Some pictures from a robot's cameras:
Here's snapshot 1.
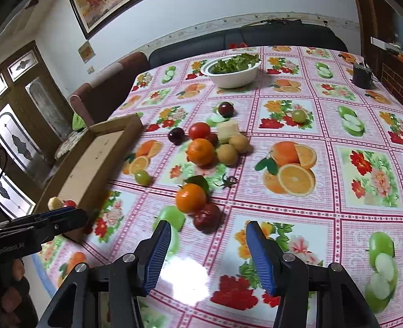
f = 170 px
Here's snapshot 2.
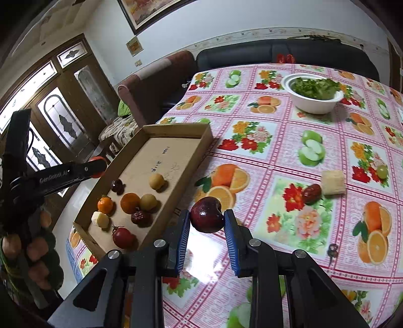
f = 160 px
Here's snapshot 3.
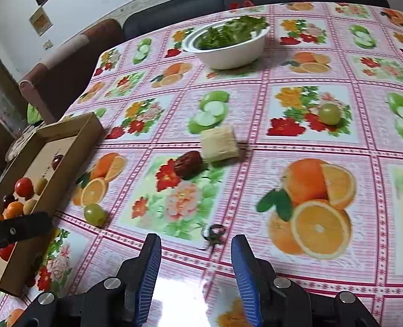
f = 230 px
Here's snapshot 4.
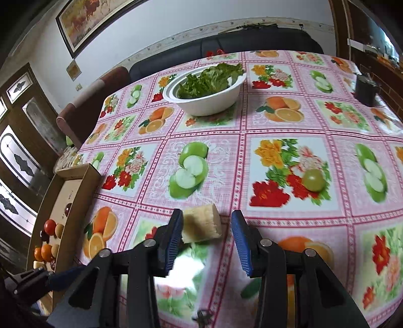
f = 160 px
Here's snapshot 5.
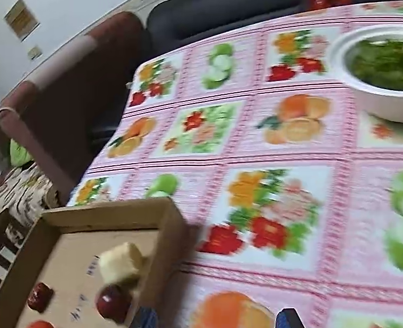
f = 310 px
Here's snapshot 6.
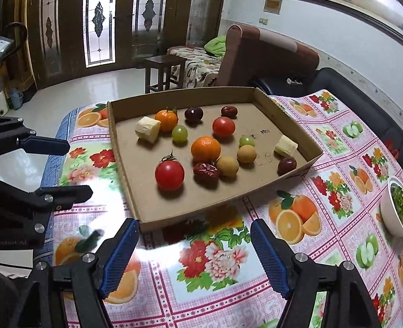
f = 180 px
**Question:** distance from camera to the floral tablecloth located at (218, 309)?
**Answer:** about 125 mm

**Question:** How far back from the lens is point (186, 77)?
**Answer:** about 1861 mm

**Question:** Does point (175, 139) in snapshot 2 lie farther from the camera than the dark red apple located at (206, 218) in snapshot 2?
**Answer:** yes

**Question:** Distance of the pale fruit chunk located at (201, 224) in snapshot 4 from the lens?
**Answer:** about 120 mm

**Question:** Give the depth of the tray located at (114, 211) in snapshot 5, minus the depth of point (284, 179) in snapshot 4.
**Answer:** 140 mm

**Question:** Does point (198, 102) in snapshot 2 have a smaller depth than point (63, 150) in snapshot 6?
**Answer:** no

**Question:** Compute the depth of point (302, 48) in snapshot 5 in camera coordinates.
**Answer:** about 379 mm

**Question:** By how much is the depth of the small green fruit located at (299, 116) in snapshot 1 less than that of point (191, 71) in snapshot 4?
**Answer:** 39 mm

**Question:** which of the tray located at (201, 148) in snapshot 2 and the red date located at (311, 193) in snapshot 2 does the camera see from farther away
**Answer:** the tray

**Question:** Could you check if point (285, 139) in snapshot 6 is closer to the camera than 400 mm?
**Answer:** yes

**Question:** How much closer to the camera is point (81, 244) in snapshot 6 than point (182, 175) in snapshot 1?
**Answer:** 104 mm

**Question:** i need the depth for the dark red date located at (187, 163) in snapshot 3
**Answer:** about 214 mm

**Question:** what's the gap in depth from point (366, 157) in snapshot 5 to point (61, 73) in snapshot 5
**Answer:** about 1048 mm

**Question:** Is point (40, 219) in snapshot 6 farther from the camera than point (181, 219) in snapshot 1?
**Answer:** no

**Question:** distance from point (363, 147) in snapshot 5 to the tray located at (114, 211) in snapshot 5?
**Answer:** about 235 mm

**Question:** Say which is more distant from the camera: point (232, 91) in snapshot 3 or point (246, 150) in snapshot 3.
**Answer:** point (232, 91) in snapshot 3

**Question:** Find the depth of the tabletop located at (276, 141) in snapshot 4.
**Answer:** about 178 mm

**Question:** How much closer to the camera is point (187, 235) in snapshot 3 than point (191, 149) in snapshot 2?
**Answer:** 127 mm

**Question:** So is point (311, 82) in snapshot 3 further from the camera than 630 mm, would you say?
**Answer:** no

